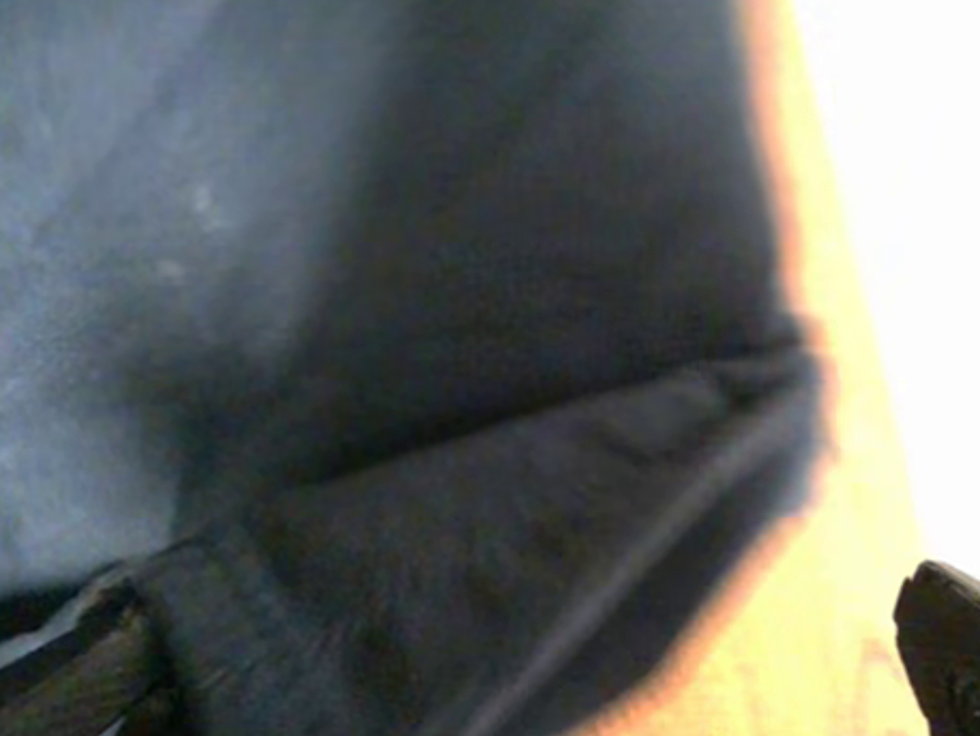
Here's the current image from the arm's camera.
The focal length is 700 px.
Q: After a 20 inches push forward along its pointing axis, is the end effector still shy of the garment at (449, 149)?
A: no
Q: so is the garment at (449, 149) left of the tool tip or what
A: yes
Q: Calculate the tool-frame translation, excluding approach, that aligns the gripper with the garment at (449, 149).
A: left 2.0 inches / up 0.8 inches
